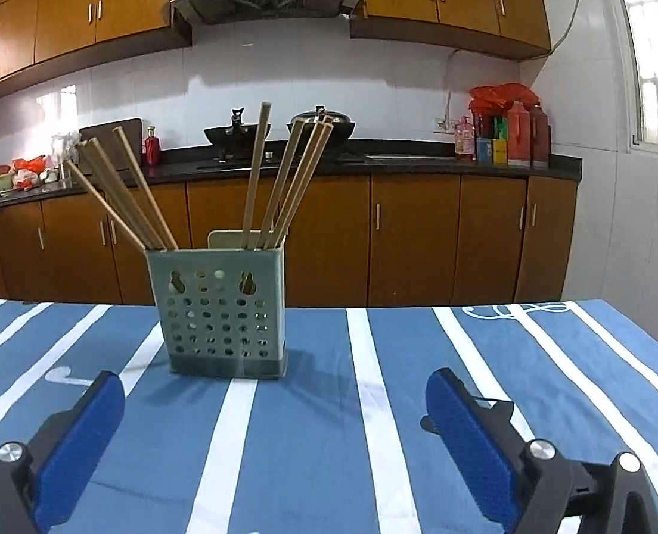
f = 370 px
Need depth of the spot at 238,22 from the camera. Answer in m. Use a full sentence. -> The spot at 238,22 sits 1.657 m from the camera.
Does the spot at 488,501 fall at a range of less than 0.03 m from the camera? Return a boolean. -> false
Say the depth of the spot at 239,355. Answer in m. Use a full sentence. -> The camera sees the spot at 239,355 at a depth of 0.358 m.
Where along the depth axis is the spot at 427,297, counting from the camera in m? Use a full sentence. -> From where the picture was taken, the spot at 427,297 is about 1.678 m away.
